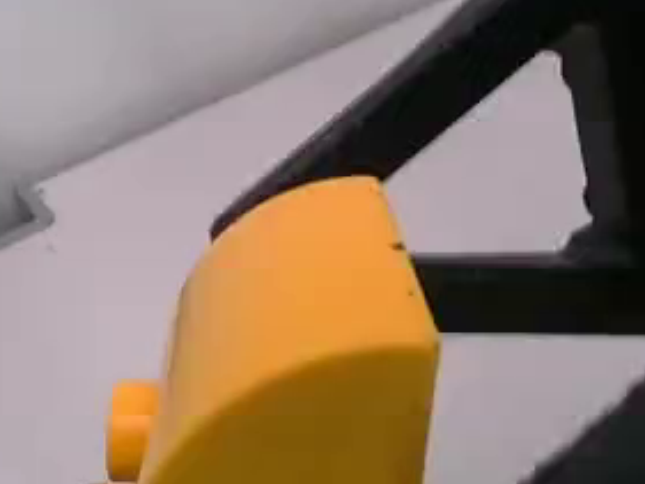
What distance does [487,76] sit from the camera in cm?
11.9

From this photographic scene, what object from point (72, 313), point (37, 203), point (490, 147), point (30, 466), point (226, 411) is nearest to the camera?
point (226, 411)

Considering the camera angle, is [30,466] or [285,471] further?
[30,466]

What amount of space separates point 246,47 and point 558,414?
27.2 cm

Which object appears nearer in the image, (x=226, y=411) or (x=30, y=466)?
(x=226, y=411)

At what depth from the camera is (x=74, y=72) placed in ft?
1.453

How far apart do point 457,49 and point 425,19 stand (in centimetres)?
45.1

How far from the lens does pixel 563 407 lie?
0.350m

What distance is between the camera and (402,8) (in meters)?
0.574

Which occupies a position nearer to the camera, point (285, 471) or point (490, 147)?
point (285, 471)

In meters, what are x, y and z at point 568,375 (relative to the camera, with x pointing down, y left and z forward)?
(0.051, -0.094, 0.361)

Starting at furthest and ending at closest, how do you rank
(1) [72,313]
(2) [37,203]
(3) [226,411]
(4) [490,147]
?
1. (4) [490,147]
2. (2) [37,203]
3. (1) [72,313]
4. (3) [226,411]

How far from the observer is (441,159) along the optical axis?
45.6cm

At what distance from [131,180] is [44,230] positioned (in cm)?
5.2

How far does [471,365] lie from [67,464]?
160 millimetres

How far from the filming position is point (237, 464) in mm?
62

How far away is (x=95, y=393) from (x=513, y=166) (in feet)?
0.757

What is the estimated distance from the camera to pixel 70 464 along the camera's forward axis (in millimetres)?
325

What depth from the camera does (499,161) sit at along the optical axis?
0.455m

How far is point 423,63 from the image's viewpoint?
11.6 centimetres

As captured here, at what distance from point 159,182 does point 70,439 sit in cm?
15.0

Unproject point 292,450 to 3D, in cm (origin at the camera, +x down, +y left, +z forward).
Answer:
(1.4, 0.2, 6.1)

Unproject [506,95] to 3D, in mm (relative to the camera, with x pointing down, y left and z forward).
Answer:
(-80, -99, 497)
